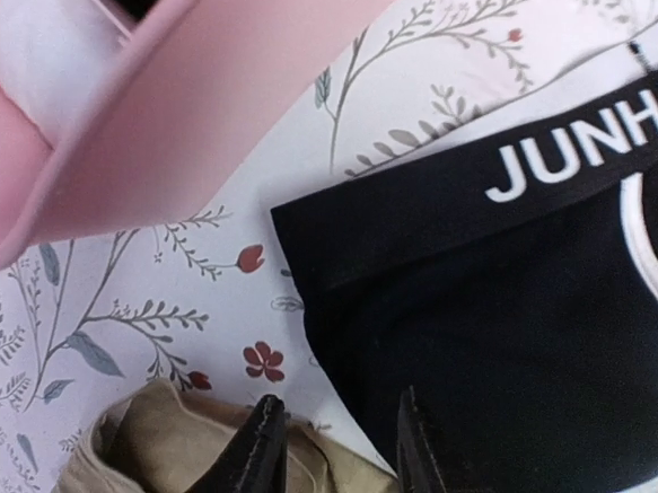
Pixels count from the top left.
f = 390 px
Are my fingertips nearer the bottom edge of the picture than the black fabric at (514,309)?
Yes.
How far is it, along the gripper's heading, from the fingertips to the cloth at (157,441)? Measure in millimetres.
20 millimetres.
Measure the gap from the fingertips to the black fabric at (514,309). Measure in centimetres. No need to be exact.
6 centimetres.
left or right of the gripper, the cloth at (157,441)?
Left.
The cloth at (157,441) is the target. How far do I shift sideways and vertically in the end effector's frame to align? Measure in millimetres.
Left 83 millimetres, down 65 millimetres.
